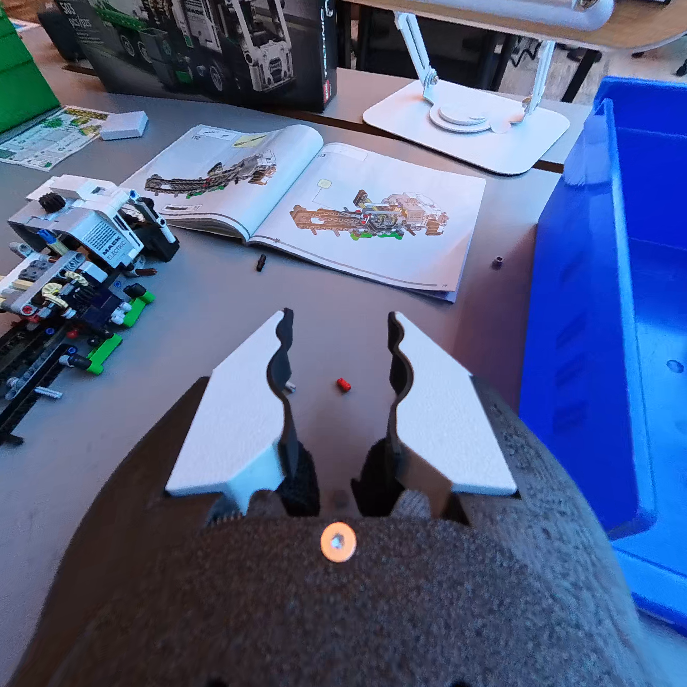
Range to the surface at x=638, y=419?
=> Approx. 8.4 centimetres
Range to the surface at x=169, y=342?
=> Approx. 22.1 centimetres
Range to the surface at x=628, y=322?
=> Approx. 10.1 centimetres
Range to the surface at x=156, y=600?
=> Approx. 4.3 centimetres
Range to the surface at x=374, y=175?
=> Approx. 31.2 centimetres
